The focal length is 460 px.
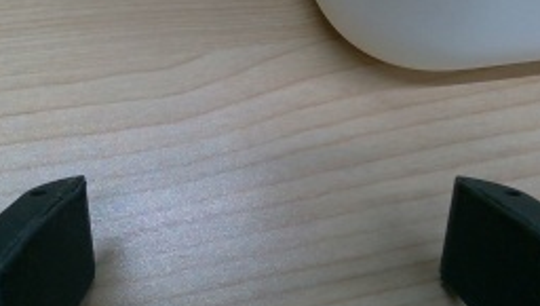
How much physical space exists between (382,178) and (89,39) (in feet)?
0.362

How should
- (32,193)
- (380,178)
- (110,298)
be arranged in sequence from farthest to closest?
(380,178), (110,298), (32,193)

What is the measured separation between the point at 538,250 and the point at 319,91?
0.303ft

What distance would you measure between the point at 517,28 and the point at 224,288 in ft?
0.393

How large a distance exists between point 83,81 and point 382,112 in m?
0.102

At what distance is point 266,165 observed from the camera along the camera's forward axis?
147 millimetres

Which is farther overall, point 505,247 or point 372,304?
point 372,304

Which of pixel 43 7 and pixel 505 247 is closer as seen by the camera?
pixel 505 247

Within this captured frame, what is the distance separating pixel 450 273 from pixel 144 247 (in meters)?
0.083

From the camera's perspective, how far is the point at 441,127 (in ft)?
0.538

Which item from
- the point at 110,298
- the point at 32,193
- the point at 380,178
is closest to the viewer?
the point at 32,193

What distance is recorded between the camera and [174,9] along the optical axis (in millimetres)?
168

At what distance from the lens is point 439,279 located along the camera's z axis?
5.52 inches

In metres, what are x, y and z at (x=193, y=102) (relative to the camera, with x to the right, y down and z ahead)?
(-0.026, -0.017, 0.152)

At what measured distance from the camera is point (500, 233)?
93 mm

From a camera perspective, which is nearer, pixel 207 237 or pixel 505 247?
pixel 505 247

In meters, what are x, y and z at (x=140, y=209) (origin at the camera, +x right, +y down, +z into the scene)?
(-0.039, 0.017, 0.134)

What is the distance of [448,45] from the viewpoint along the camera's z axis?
14.9 cm

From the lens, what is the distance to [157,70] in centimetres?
15.5

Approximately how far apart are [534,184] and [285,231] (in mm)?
86

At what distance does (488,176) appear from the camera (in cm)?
16.1

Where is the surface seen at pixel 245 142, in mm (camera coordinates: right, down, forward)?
(-8, -3, 149)

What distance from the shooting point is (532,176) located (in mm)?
161
